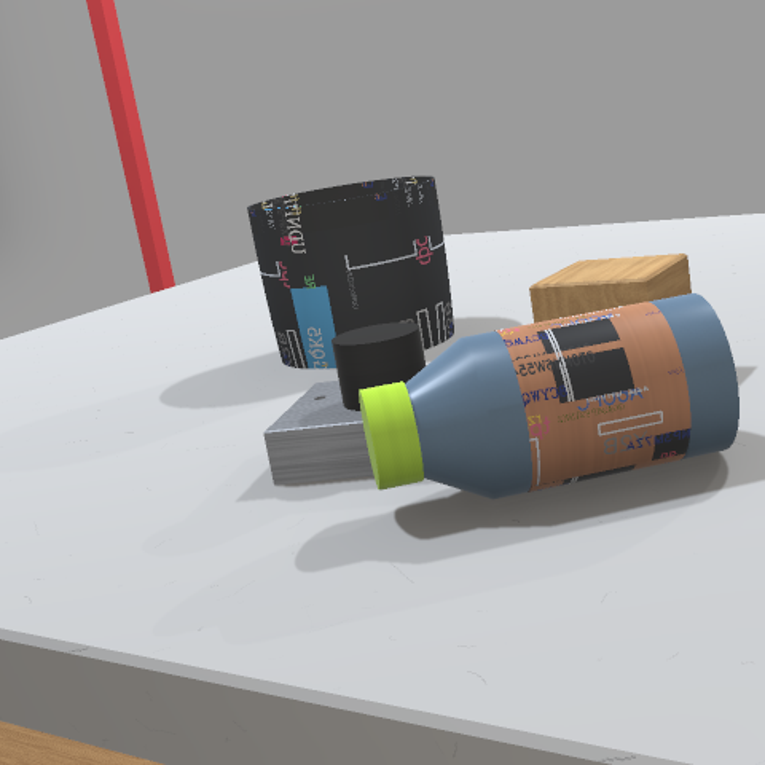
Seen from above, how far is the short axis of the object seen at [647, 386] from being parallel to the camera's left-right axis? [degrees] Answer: Approx. 85°
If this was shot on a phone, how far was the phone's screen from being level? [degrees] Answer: Approx. 77°
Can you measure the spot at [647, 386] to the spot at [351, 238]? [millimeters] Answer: Approx. 243 mm
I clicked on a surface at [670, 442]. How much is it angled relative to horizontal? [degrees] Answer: Approx. 58°
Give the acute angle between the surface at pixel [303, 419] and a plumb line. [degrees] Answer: Approx. 89°
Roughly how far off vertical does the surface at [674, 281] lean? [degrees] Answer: Approx. 0°
